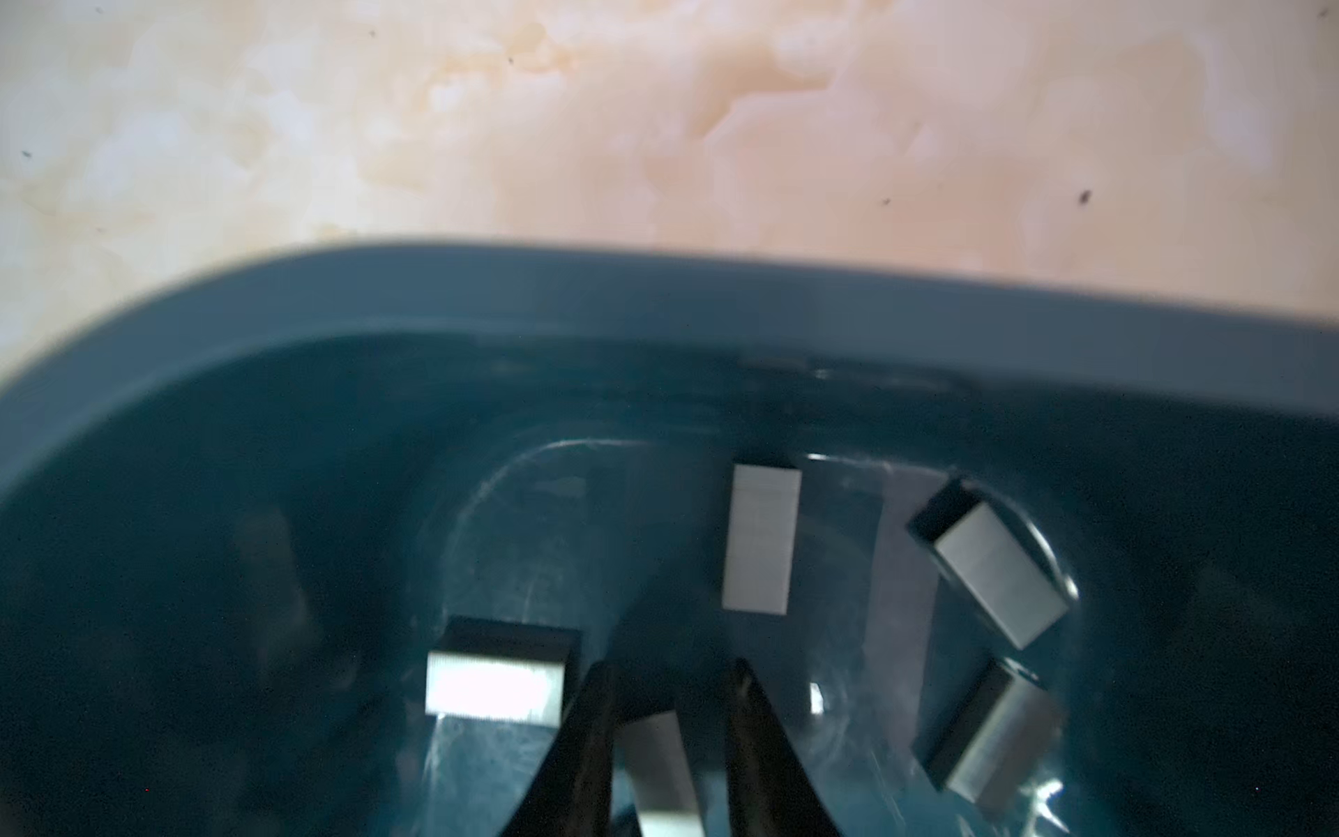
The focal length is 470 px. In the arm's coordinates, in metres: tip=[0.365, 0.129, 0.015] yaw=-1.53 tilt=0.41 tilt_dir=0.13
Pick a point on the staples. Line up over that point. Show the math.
Staples: at (761, 536)
Where the gripper would land: (660, 682)
Offset right in the picture ≈ 0.019 m
Offset up in the picture ≈ 0.029 m
Picture right, in the arm's axes = (cos(yaw), sin(yaw)) = (cos(-1.53), sin(-1.53)) = (0.041, -0.999)
Picture up, in the arm's axes = (-sin(yaw), cos(yaw)) = (0.999, 0.041)
Move = offset right * picture right + offset up * picture up = 0.019 * (0.041, -0.999) + 0.029 * (0.999, 0.041) = (0.030, -0.018) m
New position = tip + move = (0.365, 0.129) + (0.030, -0.018) = (0.395, 0.111) m
Distance to move = sqrt(0.030^2 + (-0.018)^2) = 0.035 m
Lined up to begin with (within 0.02 m)? 0.035 >= 0.02, so no
